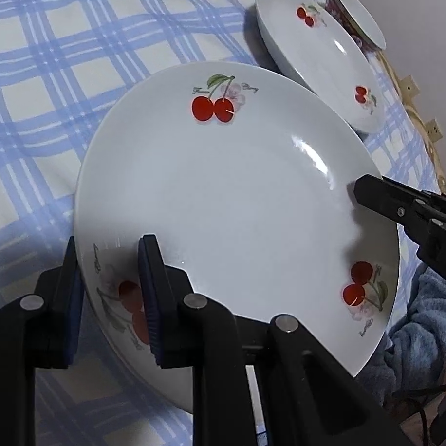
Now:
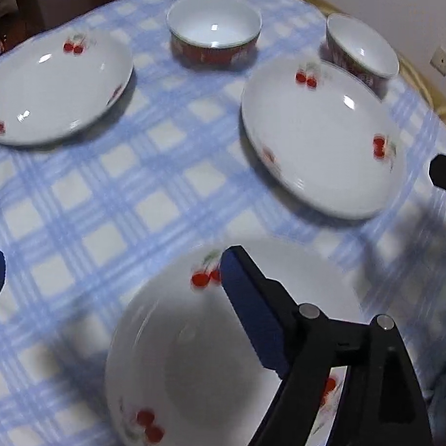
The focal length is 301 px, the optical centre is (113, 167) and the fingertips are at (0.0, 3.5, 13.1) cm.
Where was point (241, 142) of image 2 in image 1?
[245, 35]
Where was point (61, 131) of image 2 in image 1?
out of view
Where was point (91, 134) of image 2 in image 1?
out of view
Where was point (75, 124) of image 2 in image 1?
out of view
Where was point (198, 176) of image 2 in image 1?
[205, 43]
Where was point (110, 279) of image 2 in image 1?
[97, 113]
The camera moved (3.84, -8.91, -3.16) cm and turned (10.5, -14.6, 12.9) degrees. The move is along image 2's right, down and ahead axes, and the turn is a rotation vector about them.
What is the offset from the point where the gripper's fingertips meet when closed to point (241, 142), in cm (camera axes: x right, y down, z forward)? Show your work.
Same point in image 1: (245, 35)
Lens distortion: too large to triangulate
Depth by eye ≈ 25.8 cm
Right of the camera ≈ 11.7 cm
Down from the camera ≈ -2.3 cm
From the fingertips = (right, down, depth) - fingertips = (11.7, -2.3, 25.8) - (0.0, 3.5, 13.1) = (11.7, -5.8, 12.7) cm
Would closing now pinch that exact spot? no
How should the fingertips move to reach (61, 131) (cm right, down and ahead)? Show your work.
Same point in image 1: out of view, so can't triangulate
Depth by eye ≈ 27.4 cm
Right of the camera ≈ -4.9 cm
Down from the camera ≈ -3.3 cm
From the fingertips = (right, down, depth) - fingertips = (-4.9, -3.3, 27.4) - (0.0, 3.5, 13.1) = (-4.9, -6.8, 14.3) cm
Would closing now pinch that exact spot? no
